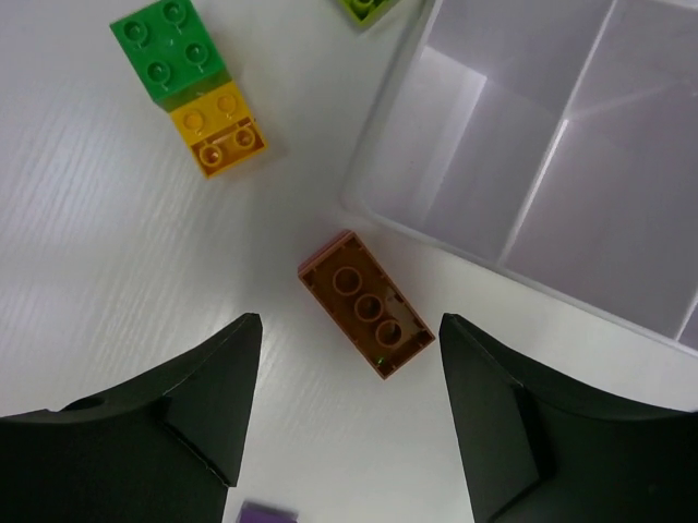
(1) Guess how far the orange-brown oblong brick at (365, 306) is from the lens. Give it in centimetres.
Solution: 19.8
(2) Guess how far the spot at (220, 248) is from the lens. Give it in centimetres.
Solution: 21.0
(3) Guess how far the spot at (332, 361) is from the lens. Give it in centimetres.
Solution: 22.6
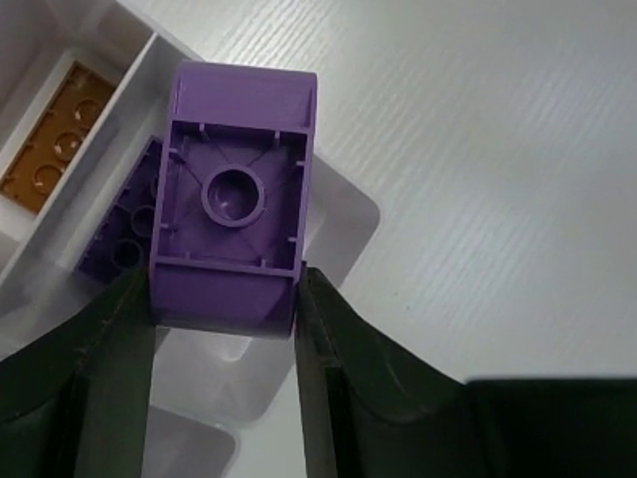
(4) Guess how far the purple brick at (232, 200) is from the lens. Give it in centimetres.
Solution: 13.6
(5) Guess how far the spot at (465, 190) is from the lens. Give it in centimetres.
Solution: 31.3
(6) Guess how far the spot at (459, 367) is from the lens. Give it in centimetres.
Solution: 32.1
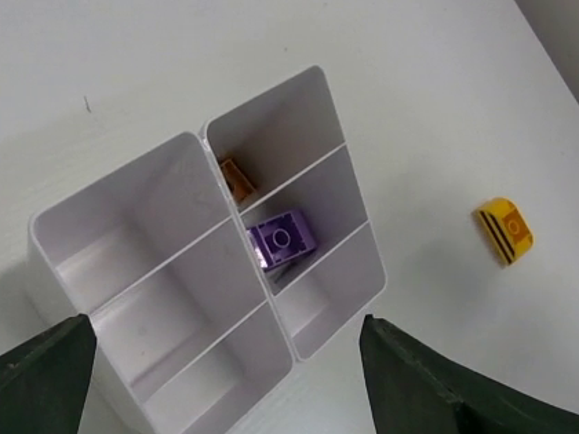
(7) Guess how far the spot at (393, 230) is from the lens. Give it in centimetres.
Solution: 49.2
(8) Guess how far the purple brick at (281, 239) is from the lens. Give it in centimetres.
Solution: 38.4
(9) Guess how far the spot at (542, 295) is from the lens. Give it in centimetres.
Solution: 56.1
